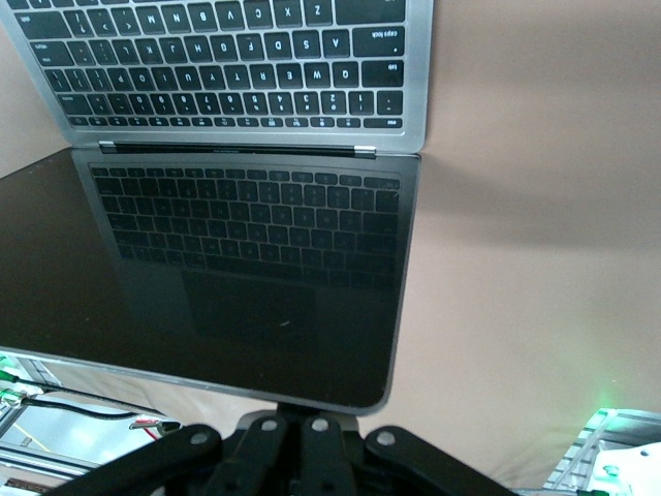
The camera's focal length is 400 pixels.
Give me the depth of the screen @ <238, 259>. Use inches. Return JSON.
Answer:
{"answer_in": 8.1}
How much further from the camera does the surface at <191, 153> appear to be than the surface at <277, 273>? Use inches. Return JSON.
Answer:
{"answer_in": 4.7}
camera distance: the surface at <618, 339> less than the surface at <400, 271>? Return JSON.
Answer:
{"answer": false}
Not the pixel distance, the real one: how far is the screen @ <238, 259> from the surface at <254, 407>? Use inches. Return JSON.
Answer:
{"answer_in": 17.5}
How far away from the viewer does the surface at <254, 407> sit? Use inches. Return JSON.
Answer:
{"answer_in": 22.9}
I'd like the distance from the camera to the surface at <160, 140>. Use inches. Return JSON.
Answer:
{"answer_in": 12.6}
